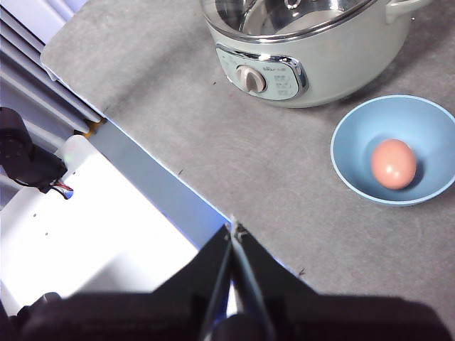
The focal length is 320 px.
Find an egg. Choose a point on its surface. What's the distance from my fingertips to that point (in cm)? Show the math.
Where the fingertips would meet: at (232, 231), depth ≈ 13.4 cm
Egg: at (392, 163), depth ≈ 32.8 cm
Ahead = object depth − fingertip depth = 32.8 − 13.4 = 19.4 cm
Right of the fingertips ≈ 16.3 cm
Down from the fingertips ≈ -3.2 cm
Distance = √(ahead² + right² + down²) = √(19.4² + 16.3² + (-3.2)²) = 25.5 cm
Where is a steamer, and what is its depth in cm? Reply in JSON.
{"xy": [320, 67], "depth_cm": 34.2}
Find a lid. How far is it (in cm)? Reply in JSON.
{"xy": [285, 18], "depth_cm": 47.3}
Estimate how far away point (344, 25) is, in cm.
30.5
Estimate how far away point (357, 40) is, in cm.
32.4
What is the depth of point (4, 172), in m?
0.52
